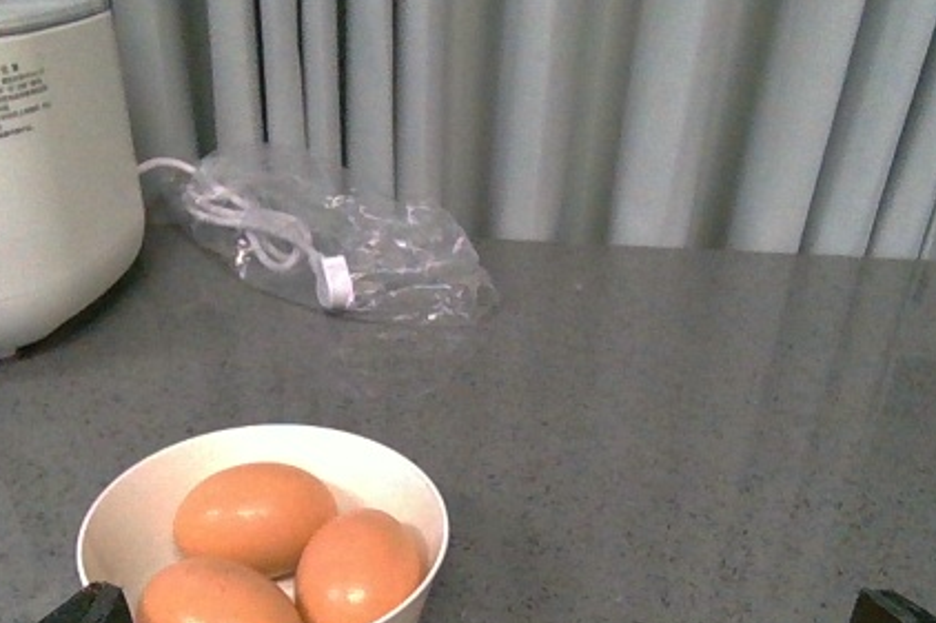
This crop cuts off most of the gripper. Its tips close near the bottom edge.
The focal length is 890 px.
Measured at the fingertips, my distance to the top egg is 8.4 inches.
